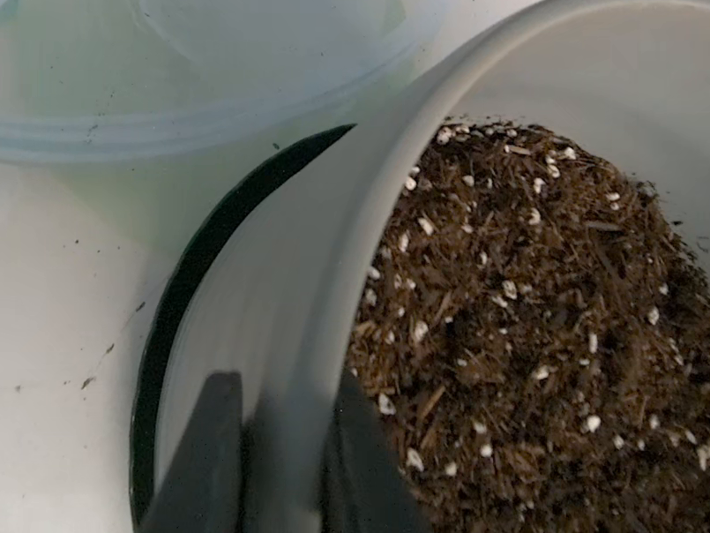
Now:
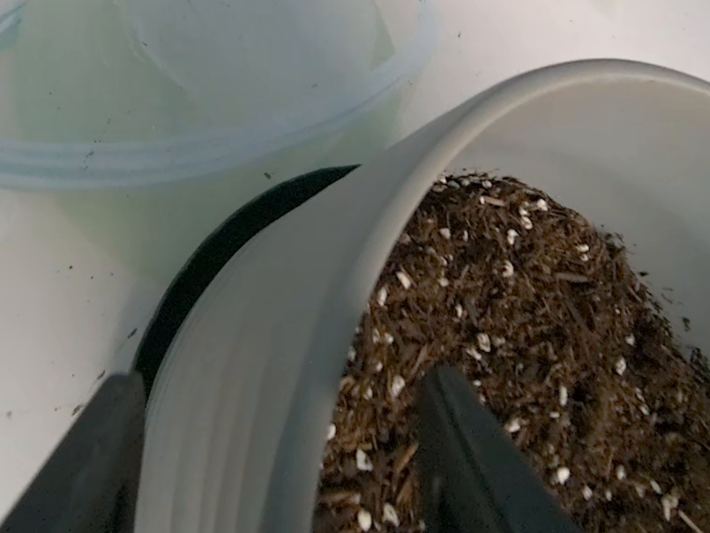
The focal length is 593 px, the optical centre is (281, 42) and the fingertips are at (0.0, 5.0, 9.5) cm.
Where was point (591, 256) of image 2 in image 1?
[622, 204]
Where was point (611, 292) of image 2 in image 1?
[643, 241]
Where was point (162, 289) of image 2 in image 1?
[173, 263]
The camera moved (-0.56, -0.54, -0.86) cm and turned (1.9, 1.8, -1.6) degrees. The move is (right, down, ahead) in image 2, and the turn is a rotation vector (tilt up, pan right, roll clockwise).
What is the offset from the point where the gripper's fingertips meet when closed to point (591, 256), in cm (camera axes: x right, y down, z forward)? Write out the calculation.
Match in image 1: (622, 204)
Lens distortion: small, but non-square pixels can throw off triangulation
Depth ≈ 21.4 cm
Right of the camera ≈ 11.2 cm
Down from the camera ≈ 7.2 cm
From the fingertips = (right, down, depth) - fingertips = (11.2, 7.2, 21.4) - (0.0, 5.0, 9.5) = (11.2, 2.2, 11.9) cm
Is that point where the fingertips would close? no
